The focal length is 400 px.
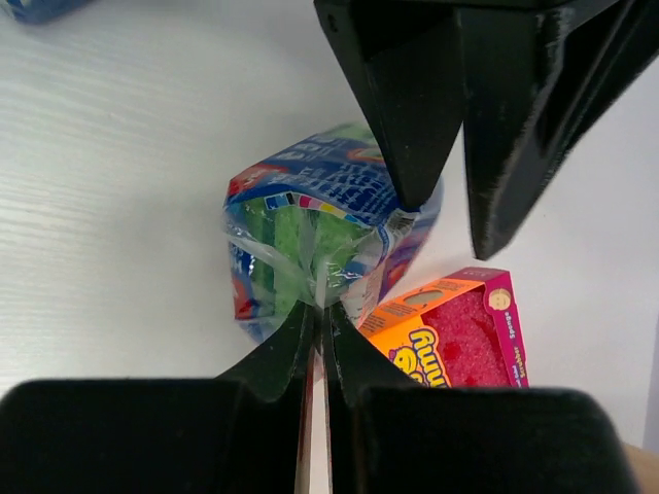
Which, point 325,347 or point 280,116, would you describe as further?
point 280,116

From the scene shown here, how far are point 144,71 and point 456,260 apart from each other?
0.840 feet

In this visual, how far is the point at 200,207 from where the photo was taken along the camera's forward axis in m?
0.237

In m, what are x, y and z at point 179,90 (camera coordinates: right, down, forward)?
(-0.086, -0.092, 0.230)

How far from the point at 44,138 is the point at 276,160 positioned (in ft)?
0.434

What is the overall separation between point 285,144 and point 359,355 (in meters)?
0.196

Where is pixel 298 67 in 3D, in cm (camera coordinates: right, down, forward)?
(-2.0, -11.9, 26.2)

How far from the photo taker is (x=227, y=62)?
0.241 metres

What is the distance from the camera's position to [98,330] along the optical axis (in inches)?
8.48

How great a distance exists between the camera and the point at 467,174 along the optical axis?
0.106m

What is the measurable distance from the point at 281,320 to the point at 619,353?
18.17 inches

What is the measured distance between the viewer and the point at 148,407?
3.3 cm

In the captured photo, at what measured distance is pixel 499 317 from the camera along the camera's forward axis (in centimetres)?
29.6

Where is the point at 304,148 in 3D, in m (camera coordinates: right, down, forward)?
(-0.010, -0.042, 0.168)

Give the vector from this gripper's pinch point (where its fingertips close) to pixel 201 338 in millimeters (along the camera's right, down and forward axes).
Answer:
(-73, 32, 91)

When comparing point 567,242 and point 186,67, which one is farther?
point 567,242

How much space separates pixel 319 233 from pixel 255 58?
0.175 m

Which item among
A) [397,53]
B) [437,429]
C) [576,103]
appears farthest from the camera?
[397,53]

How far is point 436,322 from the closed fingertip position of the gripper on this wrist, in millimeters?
147

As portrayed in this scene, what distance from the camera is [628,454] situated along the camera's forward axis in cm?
26.7

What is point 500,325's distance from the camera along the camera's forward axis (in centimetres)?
29.7

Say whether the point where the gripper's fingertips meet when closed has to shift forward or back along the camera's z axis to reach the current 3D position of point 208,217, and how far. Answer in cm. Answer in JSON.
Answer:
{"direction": "forward", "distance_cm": 9.1}

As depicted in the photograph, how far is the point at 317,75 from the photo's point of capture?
26.8 centimetres

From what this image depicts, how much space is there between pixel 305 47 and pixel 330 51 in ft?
0.060

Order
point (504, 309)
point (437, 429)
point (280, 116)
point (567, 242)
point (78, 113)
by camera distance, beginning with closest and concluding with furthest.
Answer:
point (437, 429)
point (78, 113)
point (280, 116)
point (504, 309)
point (567, 242)

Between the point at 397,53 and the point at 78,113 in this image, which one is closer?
the point at 397,53

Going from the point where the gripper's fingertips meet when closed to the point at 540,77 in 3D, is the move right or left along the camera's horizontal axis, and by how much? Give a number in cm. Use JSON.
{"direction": "right", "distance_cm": 4.2}
